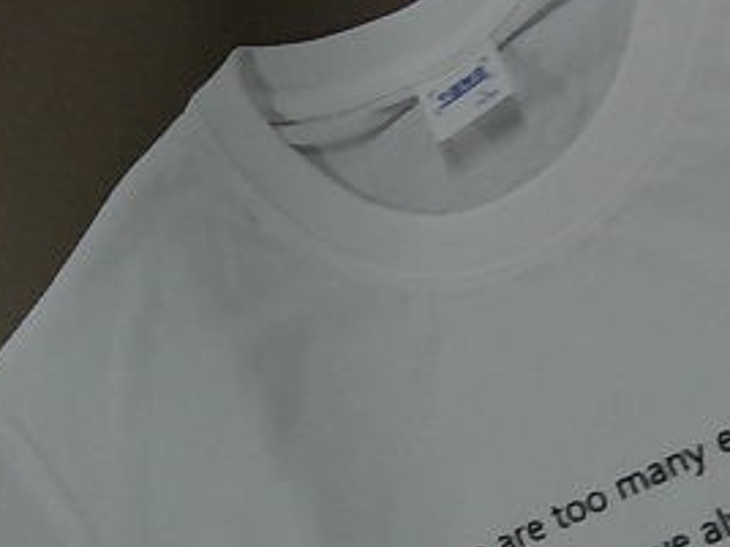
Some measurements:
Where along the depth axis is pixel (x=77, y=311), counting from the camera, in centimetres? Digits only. 46.6
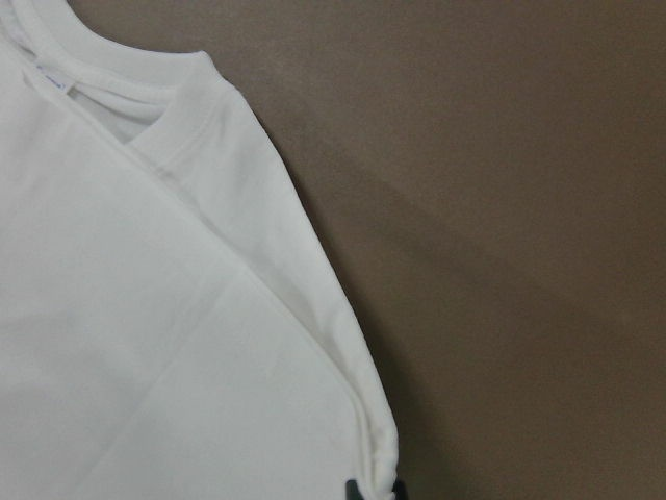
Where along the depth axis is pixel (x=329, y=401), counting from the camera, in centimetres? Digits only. 18.6
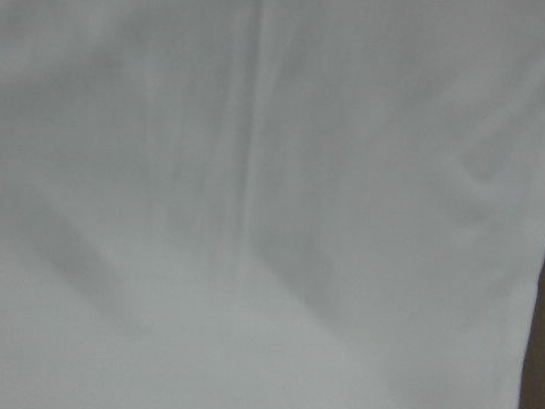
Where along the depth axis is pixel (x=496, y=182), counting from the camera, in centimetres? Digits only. 20.7
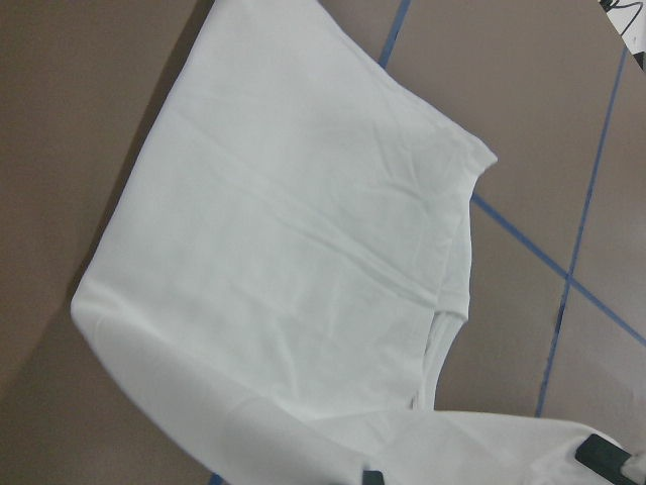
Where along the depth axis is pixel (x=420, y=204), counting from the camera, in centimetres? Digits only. 47.0
